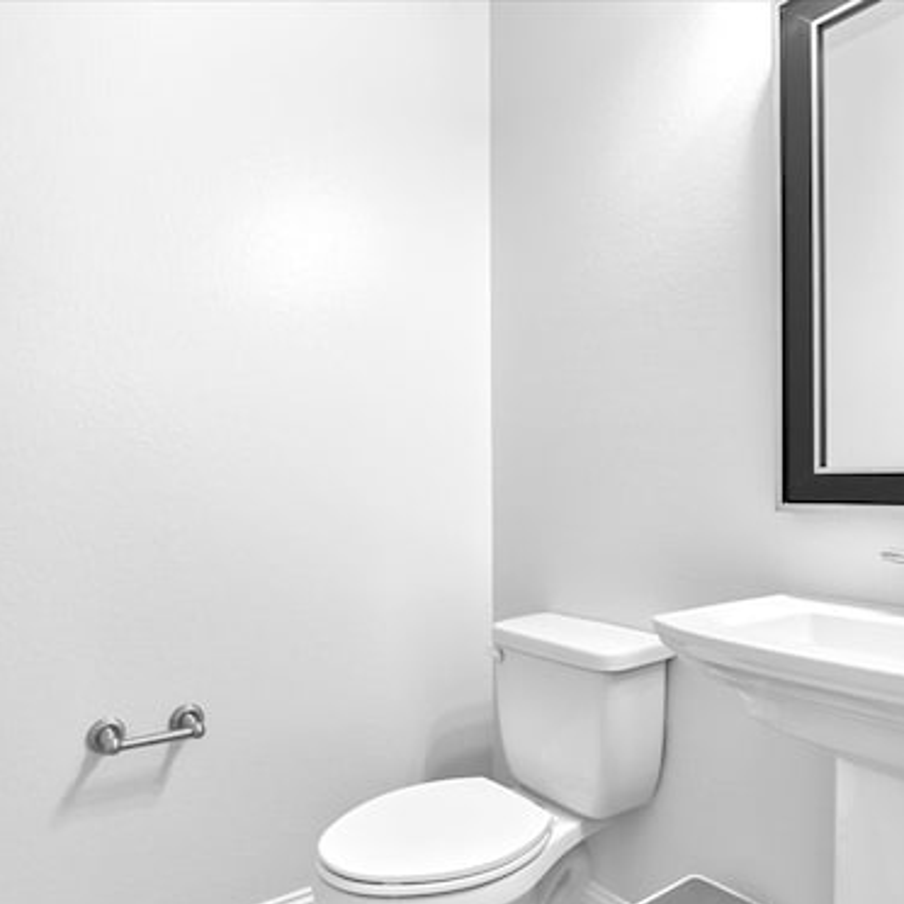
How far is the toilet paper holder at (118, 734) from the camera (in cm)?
139.8
